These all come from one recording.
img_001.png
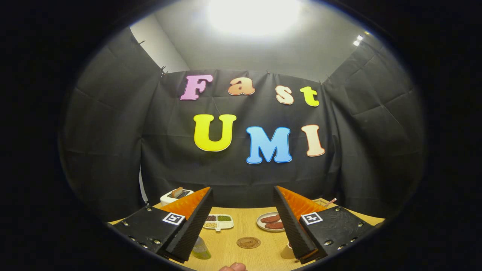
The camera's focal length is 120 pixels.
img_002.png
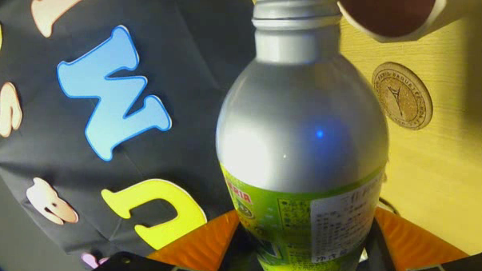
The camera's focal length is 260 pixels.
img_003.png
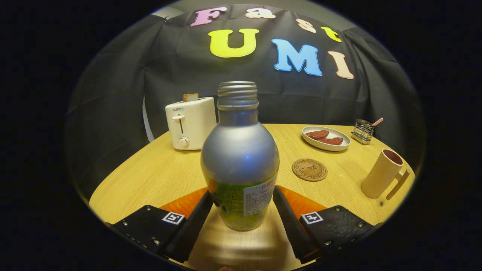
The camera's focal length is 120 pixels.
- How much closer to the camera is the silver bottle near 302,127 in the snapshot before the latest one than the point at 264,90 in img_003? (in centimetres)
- 54.5 cm
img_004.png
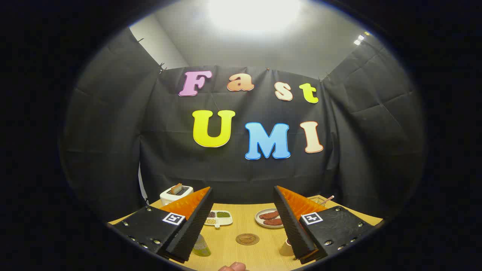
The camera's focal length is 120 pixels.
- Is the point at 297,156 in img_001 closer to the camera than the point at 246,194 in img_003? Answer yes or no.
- no
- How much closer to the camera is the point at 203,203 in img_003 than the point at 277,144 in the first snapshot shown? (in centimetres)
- 76.1 cm
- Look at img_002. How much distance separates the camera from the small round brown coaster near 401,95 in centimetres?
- 25.4 cm
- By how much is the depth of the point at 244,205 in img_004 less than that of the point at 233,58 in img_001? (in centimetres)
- 68.3 cm
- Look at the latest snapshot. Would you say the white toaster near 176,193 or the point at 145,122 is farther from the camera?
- the point at 145,122
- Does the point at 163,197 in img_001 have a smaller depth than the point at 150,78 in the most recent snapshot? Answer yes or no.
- yes
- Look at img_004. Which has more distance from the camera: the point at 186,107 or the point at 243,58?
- the point at 243,58
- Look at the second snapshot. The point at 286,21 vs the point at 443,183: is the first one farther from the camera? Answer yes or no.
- no
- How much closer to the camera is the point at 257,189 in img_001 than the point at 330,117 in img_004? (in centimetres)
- 15.6 cm
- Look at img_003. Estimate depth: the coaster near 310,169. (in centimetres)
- 23.7 cm
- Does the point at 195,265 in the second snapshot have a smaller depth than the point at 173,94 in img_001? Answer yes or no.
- yes
